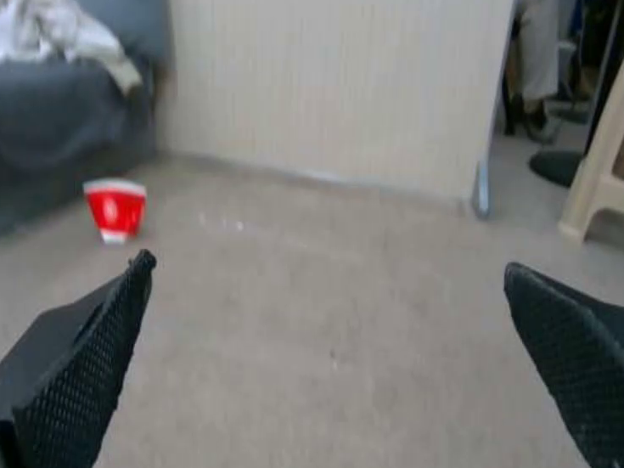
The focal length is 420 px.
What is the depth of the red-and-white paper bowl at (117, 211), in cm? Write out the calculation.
Actual size ≈ 12.5 cm
Edge pixels: (91, 211), (143, 211)
Size in pixels = 143 - 91 = 52 px
Distance = focal length · actual size / size in pixels = 420 · 12.5 / 52 = 101.0 cm
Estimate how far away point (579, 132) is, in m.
2.212
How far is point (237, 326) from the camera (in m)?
0.784
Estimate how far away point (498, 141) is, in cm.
199.2
